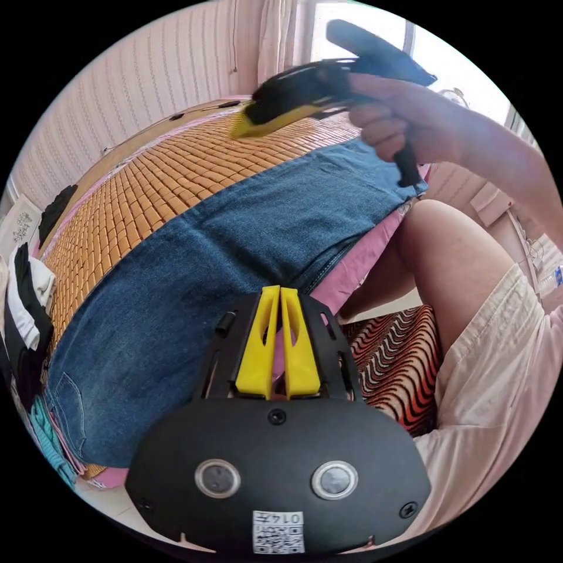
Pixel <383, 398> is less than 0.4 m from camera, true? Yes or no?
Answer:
Yes
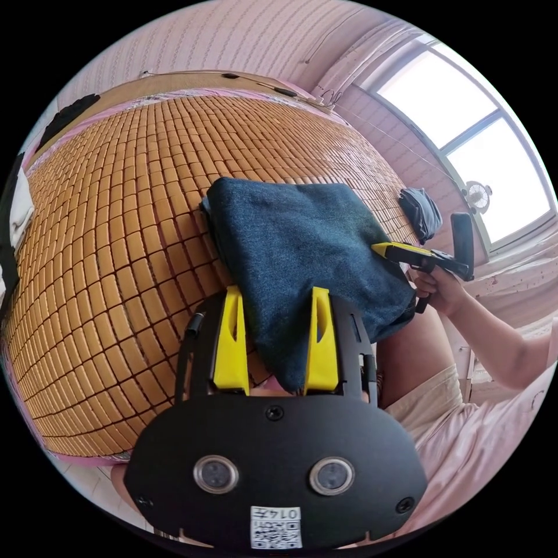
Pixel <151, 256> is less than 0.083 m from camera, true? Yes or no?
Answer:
No
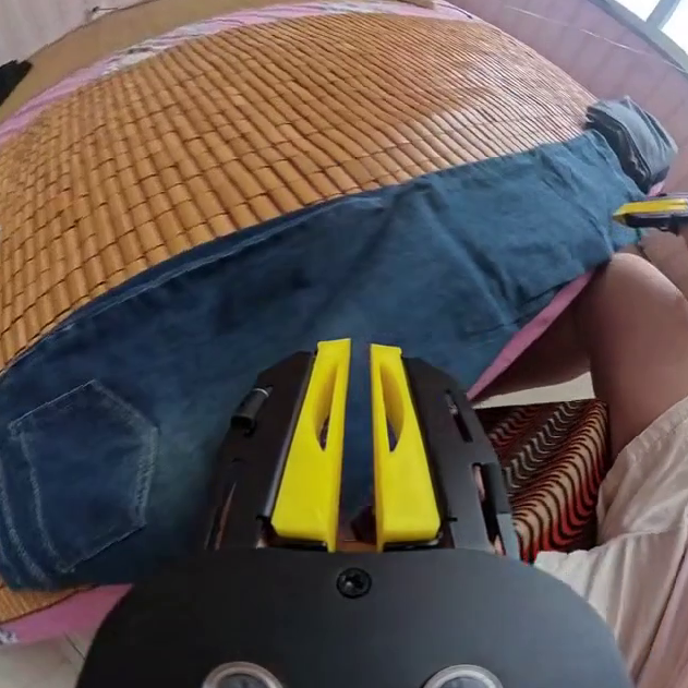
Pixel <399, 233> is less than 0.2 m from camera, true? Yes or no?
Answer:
No
